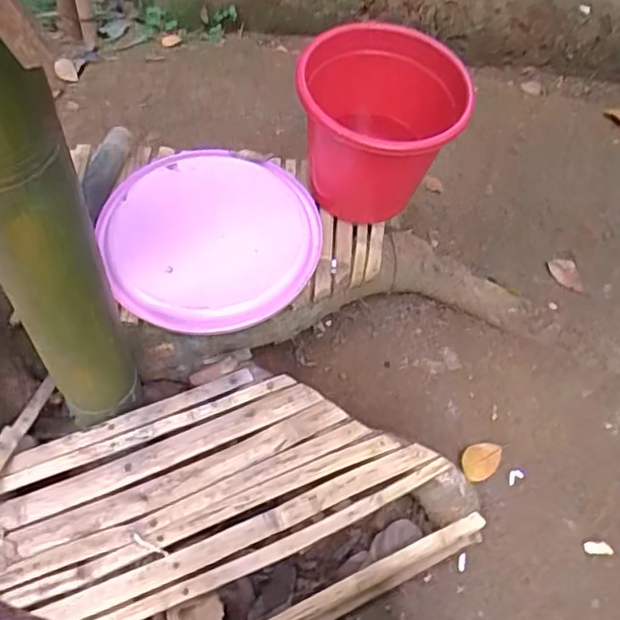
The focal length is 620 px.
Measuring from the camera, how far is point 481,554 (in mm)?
1131

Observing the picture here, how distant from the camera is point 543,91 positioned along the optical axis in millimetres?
1928

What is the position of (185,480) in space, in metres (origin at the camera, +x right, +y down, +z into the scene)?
(-0.187, 0.256, 0.926)

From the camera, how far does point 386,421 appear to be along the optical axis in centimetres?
122.0

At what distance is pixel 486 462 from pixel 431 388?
17.8 centimetres

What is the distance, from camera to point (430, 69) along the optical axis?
111.6 centimetres

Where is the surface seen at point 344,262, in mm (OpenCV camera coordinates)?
(62, -86, 1115)

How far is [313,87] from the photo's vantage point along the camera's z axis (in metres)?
1.088

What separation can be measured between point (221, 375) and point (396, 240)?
1.480 feet

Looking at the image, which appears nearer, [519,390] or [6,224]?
[6,224]

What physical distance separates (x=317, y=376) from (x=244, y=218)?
0.358 meters

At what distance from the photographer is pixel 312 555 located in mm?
1094

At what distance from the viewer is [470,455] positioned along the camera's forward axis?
1.203m

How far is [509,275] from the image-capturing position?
144.0 centimetres

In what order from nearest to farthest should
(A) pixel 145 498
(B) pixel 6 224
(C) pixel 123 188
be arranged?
(B) pixel 6 224
(A) pixel 145 498
(C) pixel 123 188

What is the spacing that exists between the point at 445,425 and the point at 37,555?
75.1cm

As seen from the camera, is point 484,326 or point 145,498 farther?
point 484,326

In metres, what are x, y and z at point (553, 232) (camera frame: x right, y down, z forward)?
(0.597, -0.190, 1.512)

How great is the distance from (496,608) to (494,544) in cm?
10.9

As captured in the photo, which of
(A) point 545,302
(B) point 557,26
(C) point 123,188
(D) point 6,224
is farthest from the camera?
(B) point 557,26

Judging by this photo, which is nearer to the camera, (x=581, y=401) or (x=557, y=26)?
(x=581, y=401)

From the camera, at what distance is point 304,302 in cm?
106.3

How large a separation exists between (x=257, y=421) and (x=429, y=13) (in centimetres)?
169.2
